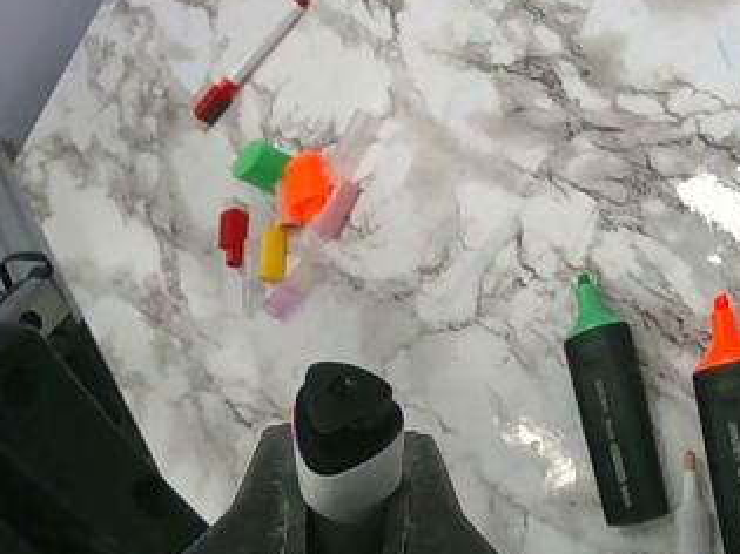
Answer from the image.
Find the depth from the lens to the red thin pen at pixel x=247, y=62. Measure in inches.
Maybe 23.7 inches.
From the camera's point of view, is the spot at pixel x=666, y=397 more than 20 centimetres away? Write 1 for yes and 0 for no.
1
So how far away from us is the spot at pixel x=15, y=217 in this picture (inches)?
31.2 inches, roughly.
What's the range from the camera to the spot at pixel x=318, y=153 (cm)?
The spot at pixel x=318, y=153 sits about 51.1 centimetres away.
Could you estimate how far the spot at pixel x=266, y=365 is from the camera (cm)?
Its depth is about 50.3 centimetres.
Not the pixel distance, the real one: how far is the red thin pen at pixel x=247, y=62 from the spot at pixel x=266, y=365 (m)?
0.210 metres
